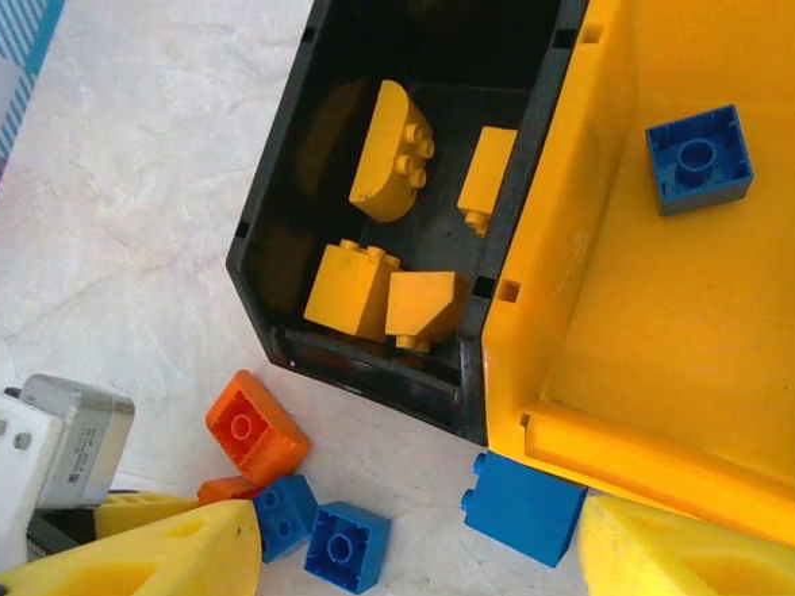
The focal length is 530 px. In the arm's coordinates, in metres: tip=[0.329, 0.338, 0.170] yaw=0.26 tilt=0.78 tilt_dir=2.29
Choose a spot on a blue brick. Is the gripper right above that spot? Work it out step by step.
Blue brick: pixel (523, 507)
Where the gripper would land: (545, 483)
Error right in the image ≈ -0.010 m
Error up in the image ≈ -0.009 m
Image right, in the arm's axes = (cos(yaw), sin(yaw)) = (cos(0.26), sin(0.26)) = (0.966, 0.257)
Image up, in the arm's axes = (-sin(yaw), cos(yaw)) = (-0.257, 0.966)
Move = error right × image right + error up × image up = -0.010 × (0.966, 0.257) + (-0.009) × (-0.257, 0.966) = (-0.007, -0.011) m
Target = tip + move = (0.329, 0.338) + (-0.007, -0.011) = (0.322, 0.327) m
Length of the move = √((-0.007)² + (-0.011)²) = 0.013 m
Lined up (within 0.02 m)? 0.013 < 0.02, so yes
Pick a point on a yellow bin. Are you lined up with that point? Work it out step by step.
Yellow bin: pixel (618, 311)
Where the gripper would land: (545, 483)
Error right in the image ≈ 0.031 m
Error up in the image ≈ 0.069 m
Image right, in the arm's axes = (cos(yaw), sin(yaw)) = (cos(0.26), sin(0.26)) = (0.966, 0.257)
Image up, in the arm's axes = (-sin(yaw), cos(yaw)) = (-0.257, 0.966)
Move = error right × image right + error up × image up = 0.031 × (0.966, 0.257) + 0.069 × (-0.257, 0.966) = (0.012, 0.075) m
Target = tip + move = (0.329, 0.338) + (0.012, 0.075) = (0.341, 0.413) m
Length of the move = √(0.012² + 0.075²) = 0.076 m
Lined up (within 0.02 m)? 0.076 ≥ 0.02, so no
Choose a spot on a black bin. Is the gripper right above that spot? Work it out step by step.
Black bin: pixel (273, 230)
Where the gripper would land: (545, 483)
Error right in the image ≈ -0.104 m
Error up in the image ≈ 0.107 m
Image right, in the arm's axes = (cos(yaw), sin(yaw)) = (cos(0.26), sin(0.26)) = (0.966, 0.257)
Image up, in the arm's axes = (-sin(yaw), cos(yaw)) = (-0.257, 0.966)
Move = error right × image right + error up × image up = -0.104 × (0.966, 0.257) + 0.107 × (-0.257, 0.966) = (-0.128, 0.077) m
Target = tip + move = (0.329, 0.338) + (-0.128, 0.077) = (0.201, 0.415) m
Length of the move = √((-0.128)² + 0.077²) = 0.149 m
Lined up (within 0.02 m)? 0.149 ≥ 0.02, so no
